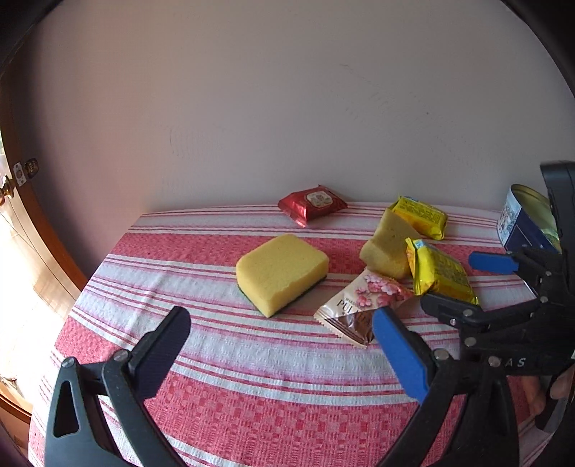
In terms of distance from the camera, by what margin does the flowery candy pack near (359,305) exceed the desk near (272,412)? Answer: About 37 mm.
how far away is the yellow sponge near (282,272) from the camera in this shot Answer: About 173 mm.
Compute the depth of the surface at (390,318) in camera coordinates. Answer: About 90 mm.
The surface at (157,114): how much farther than the surface at (343,331)? Answer: About 105 mm.
Tell me which of the surface at (325,167) and the surface at (366,315) is more distant from the lens. Answer: The surface at (325,167).
